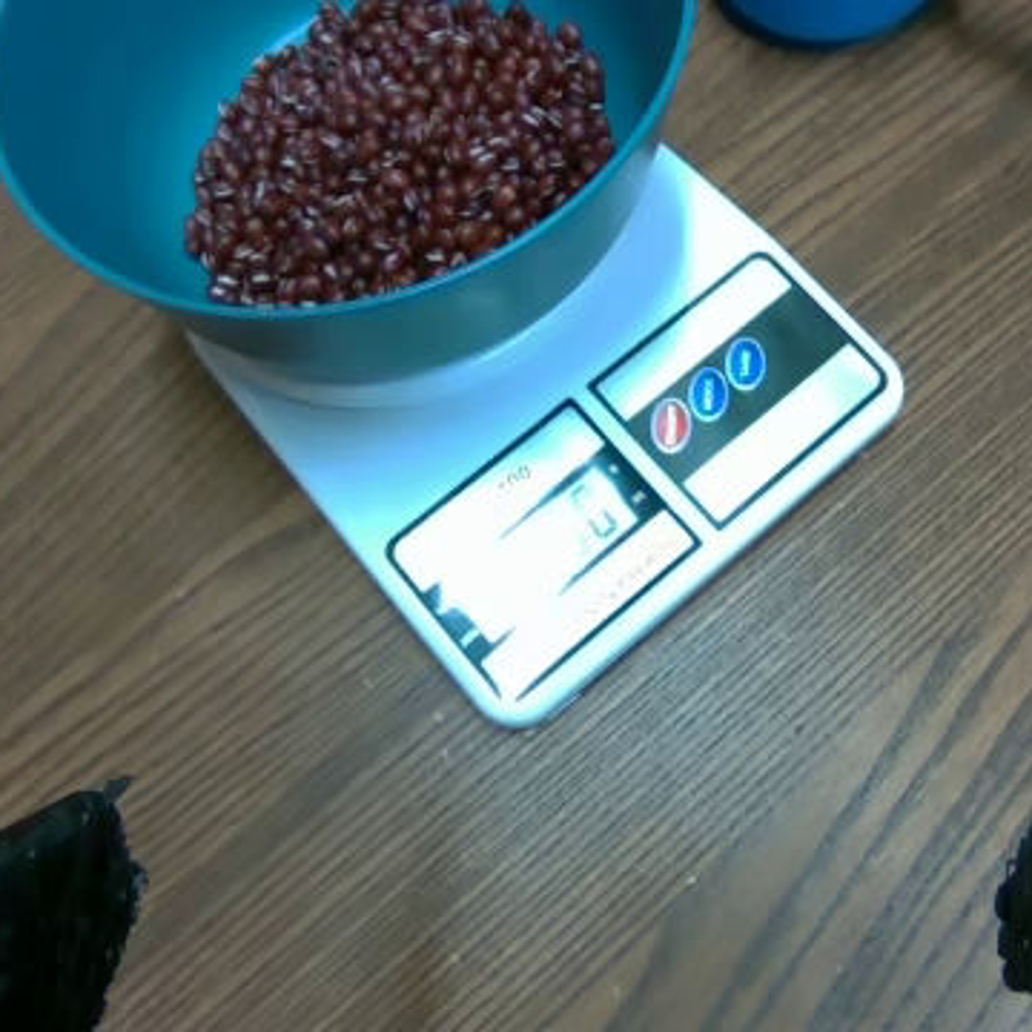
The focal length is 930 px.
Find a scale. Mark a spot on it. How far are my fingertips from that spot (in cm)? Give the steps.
Where the fingertips would meet: pixel (579, 848), depth ≈ 9.5 cm
Scale: pixel (543, 483), depth ≈ 25.7 cm
Ahead = object depth - fingertip depth = 25.7 - 9.5 = 16.2 cm
Right of the fingertips ≈ -1.2 cm
Down from the fingertips ≈ -4.4 cm
Total distance = √(ahead² + right² + down²) = √(16.2² + (-1.2)² + (-4.4)²) = 16.8 cm
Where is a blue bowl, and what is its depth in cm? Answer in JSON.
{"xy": [110, 73], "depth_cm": 24.9}
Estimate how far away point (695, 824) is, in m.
0.242
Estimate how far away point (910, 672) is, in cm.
25.1
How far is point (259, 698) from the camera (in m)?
0.262
